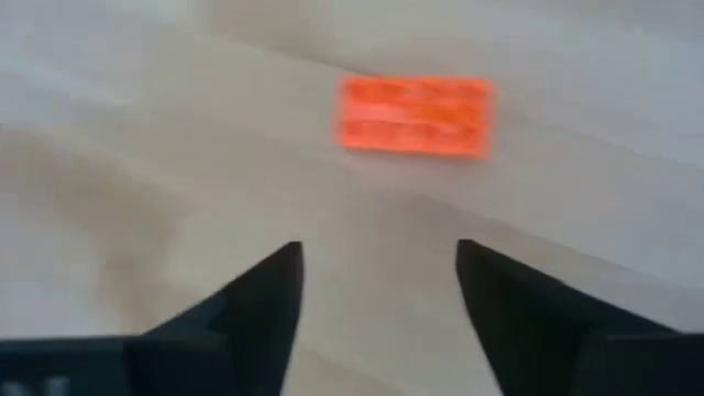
Is the orange-red block at (415, 116) higher or lower than the gripper's aim point in the wrist camera, and by what distance?
3.4 cm up.
How far must the jaws travel forward to reach the level of the orange-red block at (415, 116)?
6.0 cm.
Is the orange-red block at (415, 116) left or right of the robot hand?
My answer: right.
